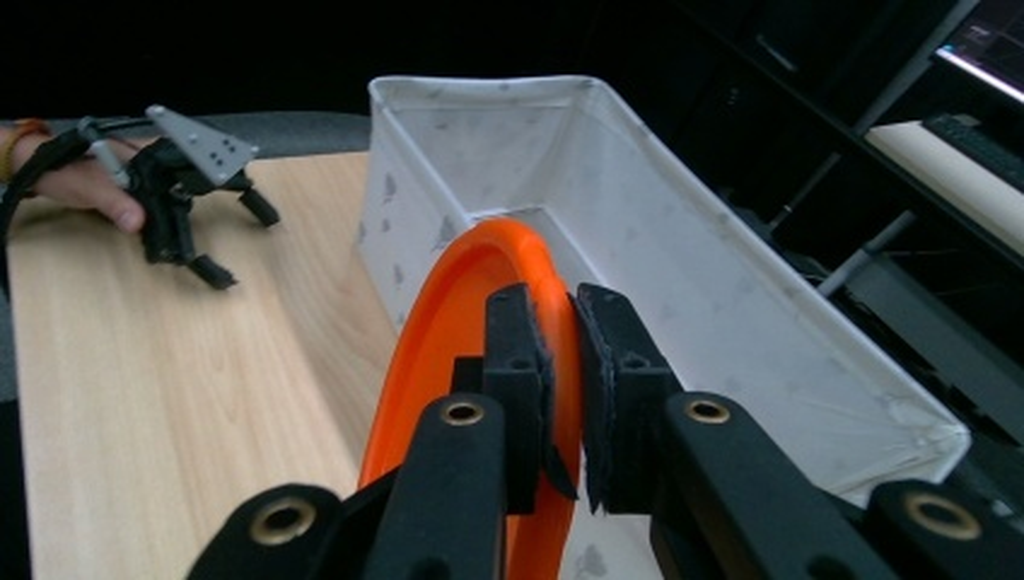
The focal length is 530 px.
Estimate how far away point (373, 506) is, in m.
0.07
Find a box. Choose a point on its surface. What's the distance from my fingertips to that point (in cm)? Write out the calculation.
Where the fingertips would meet: at (552, 330), depth ≈ 11.2 cm
Box: at (532, 151), depth ≈ 62.1 cm
Forward = object depth - fingertip depth = 62.1 - 11.2 = 50.9 cm
Right of the fingertips ≈ 1.8 cm
Down from the fingertips ≈ -17.5 cm
Total distance = √(forward² + right² + down²) = √(50.9² + 1.8² + (-17.5)²) = 53.9 cm
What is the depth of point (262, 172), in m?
0.60
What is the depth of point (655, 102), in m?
1.67
